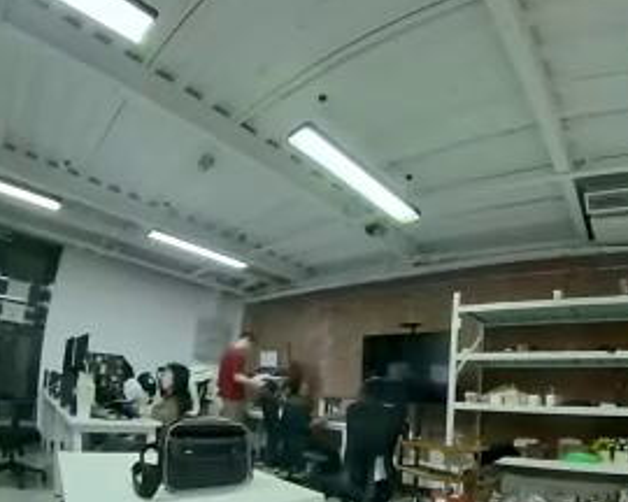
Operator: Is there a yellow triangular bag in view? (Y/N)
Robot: N
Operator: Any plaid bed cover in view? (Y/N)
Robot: N
Operator: Locate the bag with one point. If it isn't there, say 'null'.
Robot: (203, 456)
